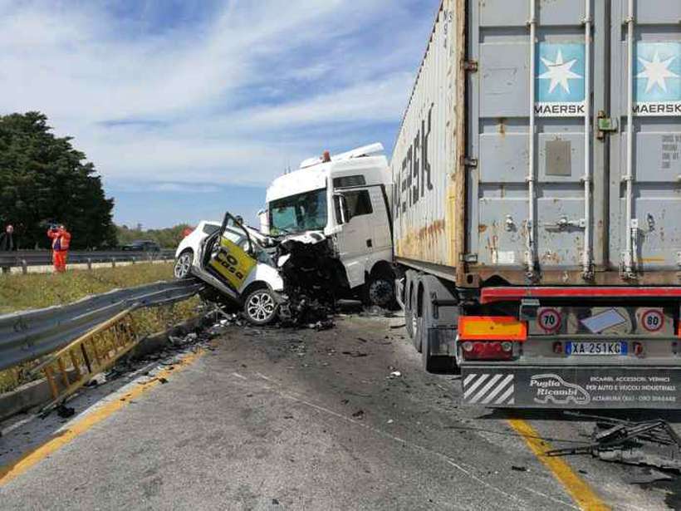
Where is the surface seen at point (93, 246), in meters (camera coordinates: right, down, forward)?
(-20.54, -0.76, 53.66)

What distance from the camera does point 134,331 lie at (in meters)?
8.37

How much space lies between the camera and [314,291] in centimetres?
1370

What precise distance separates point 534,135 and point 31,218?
50.1 meters

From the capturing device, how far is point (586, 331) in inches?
209

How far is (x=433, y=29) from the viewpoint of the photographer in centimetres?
711

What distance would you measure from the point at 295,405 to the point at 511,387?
2039 mm

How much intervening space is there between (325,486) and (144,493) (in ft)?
3.66

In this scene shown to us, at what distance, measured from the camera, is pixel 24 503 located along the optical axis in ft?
12.4

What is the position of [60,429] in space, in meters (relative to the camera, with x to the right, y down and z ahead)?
(-2.28, 1.41, 5.25)

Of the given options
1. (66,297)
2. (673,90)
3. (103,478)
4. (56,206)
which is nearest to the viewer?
(103,478)

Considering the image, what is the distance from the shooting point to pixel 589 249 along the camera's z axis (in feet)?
17.0

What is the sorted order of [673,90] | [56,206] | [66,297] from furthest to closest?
[56,206]
[66,297]
[673,90]

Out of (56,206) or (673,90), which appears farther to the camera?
(56,206)

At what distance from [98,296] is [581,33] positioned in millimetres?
5887

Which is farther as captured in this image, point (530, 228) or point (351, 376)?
point (351, 376)

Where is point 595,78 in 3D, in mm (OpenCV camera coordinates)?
(2039, -1417, 5168)

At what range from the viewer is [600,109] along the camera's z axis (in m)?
5.17

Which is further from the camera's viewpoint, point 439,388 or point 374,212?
point 374,212

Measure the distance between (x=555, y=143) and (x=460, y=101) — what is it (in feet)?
2.73

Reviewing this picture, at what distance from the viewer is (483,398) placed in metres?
5.34

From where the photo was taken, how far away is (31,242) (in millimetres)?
48531

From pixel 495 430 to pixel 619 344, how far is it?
4.04 ft
